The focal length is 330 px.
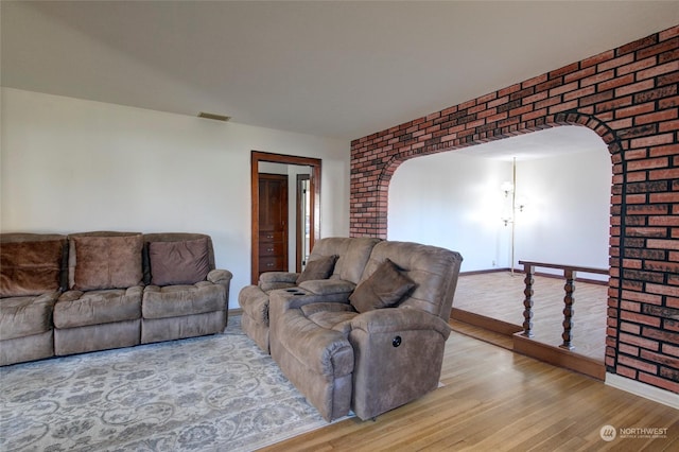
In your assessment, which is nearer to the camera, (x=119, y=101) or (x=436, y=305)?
(x=436, y=305)

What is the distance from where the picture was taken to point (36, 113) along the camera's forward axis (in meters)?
3.36

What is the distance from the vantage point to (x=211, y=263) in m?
3.83

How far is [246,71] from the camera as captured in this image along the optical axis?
2.85 meters

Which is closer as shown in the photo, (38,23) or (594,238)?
(38,23)

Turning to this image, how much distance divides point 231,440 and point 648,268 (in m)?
2.84

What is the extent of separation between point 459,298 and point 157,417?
12.6ft

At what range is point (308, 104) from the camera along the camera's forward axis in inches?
144

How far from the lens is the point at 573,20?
2074mm

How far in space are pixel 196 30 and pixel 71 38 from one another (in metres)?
0.97

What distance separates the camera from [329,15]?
6.73 ft

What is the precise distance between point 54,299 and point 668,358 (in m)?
4.57

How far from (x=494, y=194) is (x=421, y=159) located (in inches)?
83.1

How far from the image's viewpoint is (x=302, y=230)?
6219 mm

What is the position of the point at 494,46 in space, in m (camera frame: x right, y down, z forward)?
(1.12, -1.30, 2.39)

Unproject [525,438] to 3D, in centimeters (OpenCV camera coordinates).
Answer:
(103, 117, 183)

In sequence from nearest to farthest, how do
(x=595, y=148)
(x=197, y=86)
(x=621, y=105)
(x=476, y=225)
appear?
(x=621, y=105) → (x=197, y=86) → (x=595, y=148) → (x=476, y=225)

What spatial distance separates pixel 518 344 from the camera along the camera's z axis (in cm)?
306

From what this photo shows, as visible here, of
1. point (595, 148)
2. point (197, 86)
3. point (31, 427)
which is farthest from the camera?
point (595, 148)

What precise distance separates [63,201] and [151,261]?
1122mm

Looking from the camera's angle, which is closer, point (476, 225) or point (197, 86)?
point (197, 86)

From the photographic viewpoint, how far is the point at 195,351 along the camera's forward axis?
2.98 metres

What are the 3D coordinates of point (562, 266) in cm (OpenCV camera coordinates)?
(197, 36, 292)
